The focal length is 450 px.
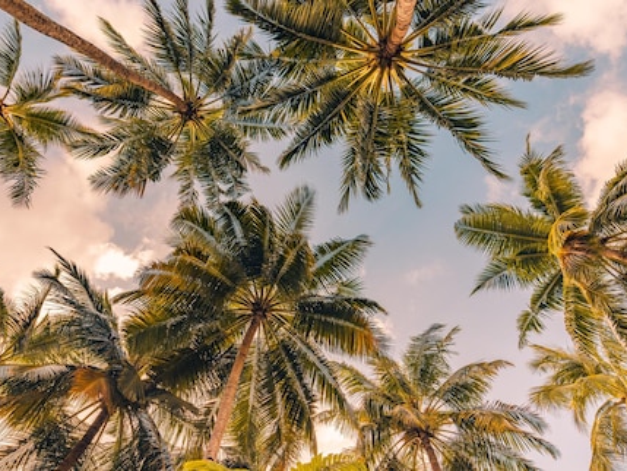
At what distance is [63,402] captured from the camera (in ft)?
33.3

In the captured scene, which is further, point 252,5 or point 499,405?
point 499,405

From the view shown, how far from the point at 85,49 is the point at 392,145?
7.54m

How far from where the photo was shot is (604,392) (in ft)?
46.7

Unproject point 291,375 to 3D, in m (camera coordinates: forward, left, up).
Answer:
(11.05, 0.54, -3.40)

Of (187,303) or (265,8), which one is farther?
(187,303)

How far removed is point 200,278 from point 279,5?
627 cm

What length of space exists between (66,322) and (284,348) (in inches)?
205

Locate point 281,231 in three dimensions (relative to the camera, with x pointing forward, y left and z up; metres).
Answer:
(11.87, 0.85, 0.09)

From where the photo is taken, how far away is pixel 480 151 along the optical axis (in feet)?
35.1

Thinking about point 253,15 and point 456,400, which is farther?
point 456,400

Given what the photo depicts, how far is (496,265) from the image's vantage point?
1441cm

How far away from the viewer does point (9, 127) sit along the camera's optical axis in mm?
11145

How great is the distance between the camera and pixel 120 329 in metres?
11.1

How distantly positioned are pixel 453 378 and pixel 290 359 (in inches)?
257

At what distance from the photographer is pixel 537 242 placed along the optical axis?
39.3 ft

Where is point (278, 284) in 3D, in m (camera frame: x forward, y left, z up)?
(11.17, 0.87, -1.21)

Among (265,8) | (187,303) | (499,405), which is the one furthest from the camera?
(499,405)

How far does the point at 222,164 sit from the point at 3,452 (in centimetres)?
884

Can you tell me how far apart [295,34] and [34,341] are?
10531mm

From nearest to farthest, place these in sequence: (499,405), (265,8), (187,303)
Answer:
(265,8)
(187,303)
(499,405)

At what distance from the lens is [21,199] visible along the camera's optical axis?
39.6 ft

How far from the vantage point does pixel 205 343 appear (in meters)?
11.8
